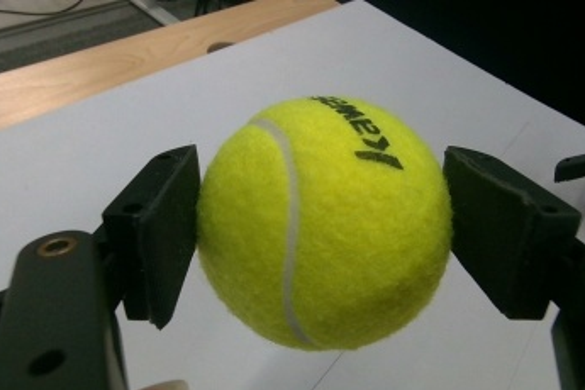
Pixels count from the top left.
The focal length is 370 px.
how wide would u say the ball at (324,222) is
approx. 5.5 cm
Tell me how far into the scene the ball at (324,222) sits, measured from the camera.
approx. 6.5 cm
